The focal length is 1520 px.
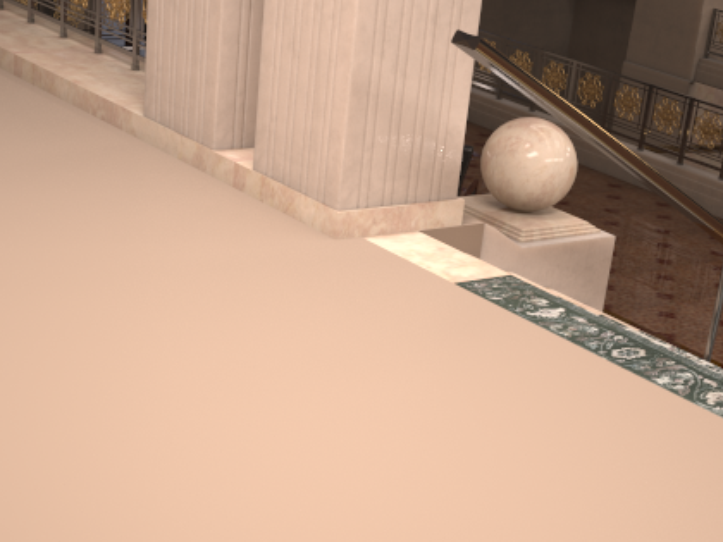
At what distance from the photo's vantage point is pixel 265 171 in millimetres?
7320

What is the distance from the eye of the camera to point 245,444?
15.5ft

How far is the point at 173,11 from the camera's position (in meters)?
7.82

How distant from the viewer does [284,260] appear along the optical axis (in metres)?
6.53

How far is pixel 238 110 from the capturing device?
768cm

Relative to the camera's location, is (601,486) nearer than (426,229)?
Yes

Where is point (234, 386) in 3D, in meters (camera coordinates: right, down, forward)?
(-0.43, 0.39, 5.18)

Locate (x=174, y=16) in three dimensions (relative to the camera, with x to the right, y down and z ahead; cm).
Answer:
(-92, -124, 781)

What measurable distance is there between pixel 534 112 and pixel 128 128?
5925 mm

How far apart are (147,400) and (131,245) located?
1.63 m

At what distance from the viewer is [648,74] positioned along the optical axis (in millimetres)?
17795

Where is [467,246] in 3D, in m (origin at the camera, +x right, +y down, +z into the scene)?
(0.51, -0.11, 7.39)

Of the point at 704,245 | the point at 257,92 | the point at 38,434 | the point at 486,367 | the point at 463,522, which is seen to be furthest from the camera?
the point at 704,245

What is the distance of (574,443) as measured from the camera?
5.00 meters

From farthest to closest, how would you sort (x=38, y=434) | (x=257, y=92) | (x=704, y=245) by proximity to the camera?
(x=704, y=245), (x=257, y=92), (x=38, y=434)

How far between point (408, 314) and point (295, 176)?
4.31ft

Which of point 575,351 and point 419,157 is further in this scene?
point 419,157

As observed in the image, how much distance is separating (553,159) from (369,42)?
5.00 feet

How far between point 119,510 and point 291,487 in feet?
1.74

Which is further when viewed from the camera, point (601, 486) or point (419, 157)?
point (419, 157)

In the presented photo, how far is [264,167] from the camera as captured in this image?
7.32 metres

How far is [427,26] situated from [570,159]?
1391mm

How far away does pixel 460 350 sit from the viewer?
226 inches
